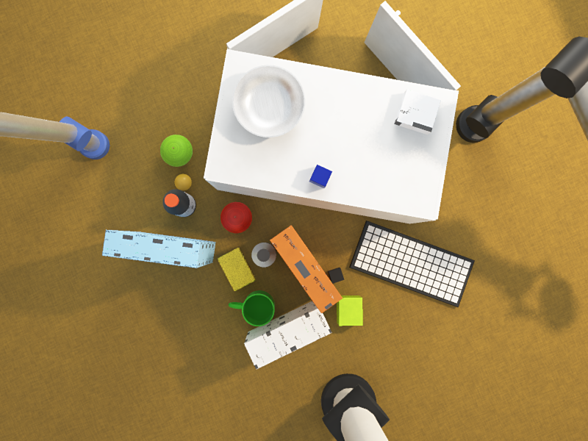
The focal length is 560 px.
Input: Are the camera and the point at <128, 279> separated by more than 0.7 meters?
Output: yep
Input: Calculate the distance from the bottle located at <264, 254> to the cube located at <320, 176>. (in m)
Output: About 0.24 meters.
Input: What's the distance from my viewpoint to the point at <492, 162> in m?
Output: About 1.47 meters.
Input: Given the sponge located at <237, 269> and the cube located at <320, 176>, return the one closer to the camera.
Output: It's the cube.
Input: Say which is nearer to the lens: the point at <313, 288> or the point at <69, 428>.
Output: The point at <313, 288>, by the look of it.
